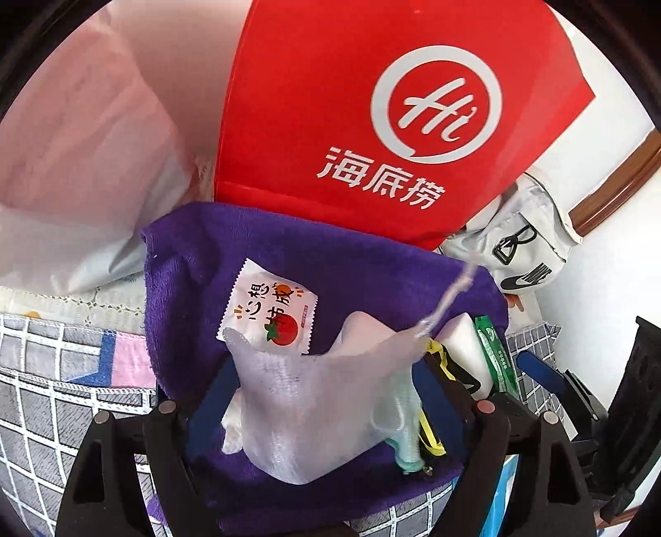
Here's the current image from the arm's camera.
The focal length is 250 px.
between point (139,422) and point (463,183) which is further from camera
point (463,183)
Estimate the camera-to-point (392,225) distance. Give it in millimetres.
207
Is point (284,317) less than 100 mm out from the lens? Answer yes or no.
no
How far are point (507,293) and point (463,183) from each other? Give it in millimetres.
271
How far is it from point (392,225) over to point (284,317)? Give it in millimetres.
117
